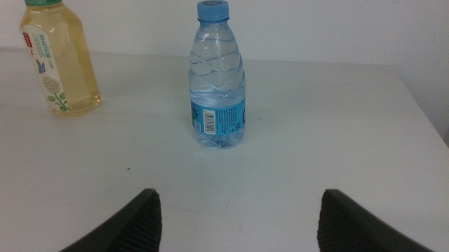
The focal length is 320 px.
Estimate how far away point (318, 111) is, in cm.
47.0
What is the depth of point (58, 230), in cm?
29.7
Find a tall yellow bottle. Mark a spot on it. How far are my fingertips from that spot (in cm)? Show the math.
Where the fingertips would meet: pixel (241, 210), depth: about 11.9 cm
Tall yellow bottle: pixel (59, 64), depth: about 41.5 cm
Forward = object depth - fingertip depth = 41.5 - 11.9 = 29.6 cm
Right of the fingertips: about -22.0 cm
Down from the fingertips: about -11.2 cm
Distance = sqrt(forward^2 + right^2 + down^2) = sqrt(29.6^2 + (-22.0)^2 + (-11.2)^2) = 38.5 cm
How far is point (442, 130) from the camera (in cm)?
67.4
